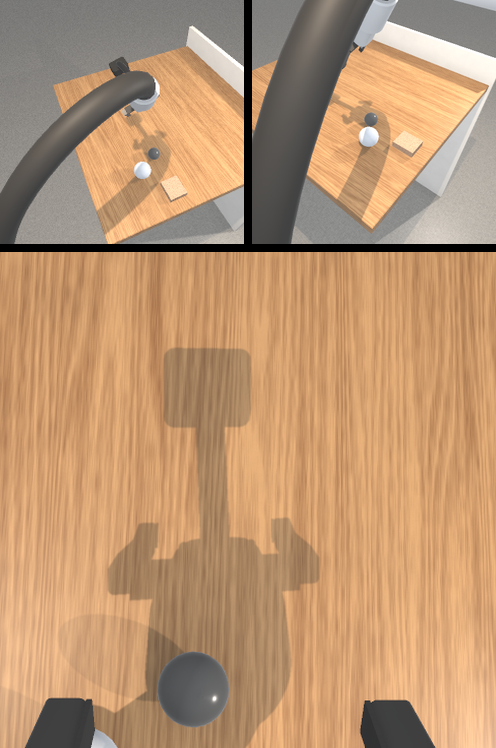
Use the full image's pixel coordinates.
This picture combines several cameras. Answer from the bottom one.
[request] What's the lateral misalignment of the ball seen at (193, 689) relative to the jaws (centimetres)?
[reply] left 1.1 cm
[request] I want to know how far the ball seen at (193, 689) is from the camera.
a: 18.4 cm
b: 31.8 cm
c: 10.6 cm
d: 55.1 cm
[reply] b: 31.8 cm
